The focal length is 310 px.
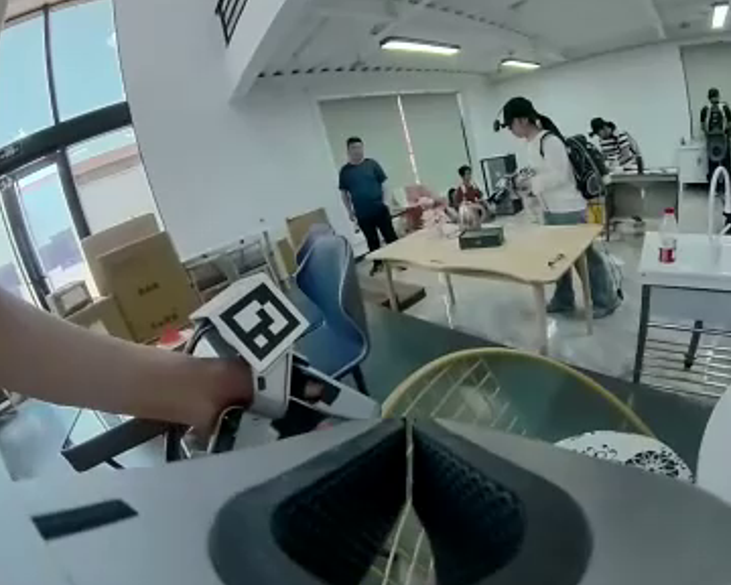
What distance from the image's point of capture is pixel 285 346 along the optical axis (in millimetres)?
274

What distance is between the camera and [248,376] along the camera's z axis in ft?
0.86

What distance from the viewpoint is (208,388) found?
9.94 inches

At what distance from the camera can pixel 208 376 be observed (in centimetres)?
25.6

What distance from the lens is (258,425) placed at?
0.26 metres

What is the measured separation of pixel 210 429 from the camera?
250mm

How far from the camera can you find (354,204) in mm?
3806
